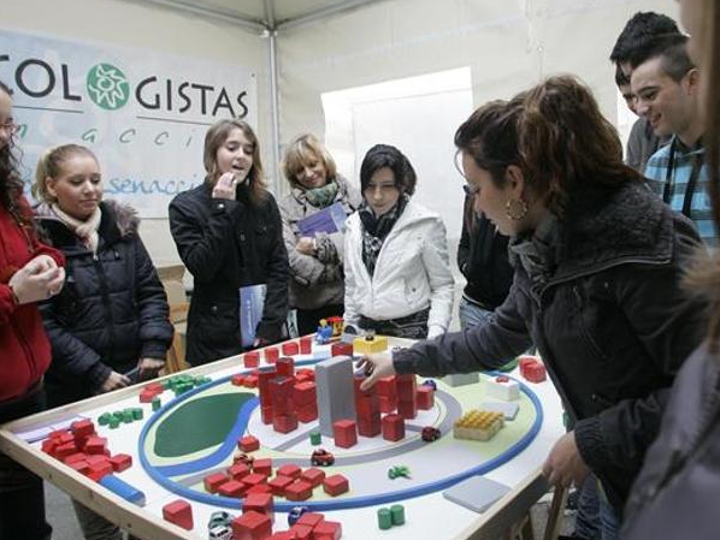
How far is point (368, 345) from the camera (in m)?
1.777
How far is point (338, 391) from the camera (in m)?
1.298
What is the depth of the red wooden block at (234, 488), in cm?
103.7
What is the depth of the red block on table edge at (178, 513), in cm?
94.7
